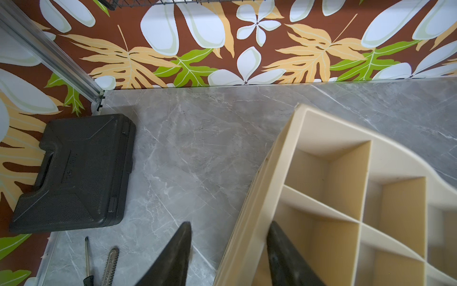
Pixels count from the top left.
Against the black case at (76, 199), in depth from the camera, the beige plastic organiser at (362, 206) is closer.
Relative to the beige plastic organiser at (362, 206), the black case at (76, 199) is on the left in the image.
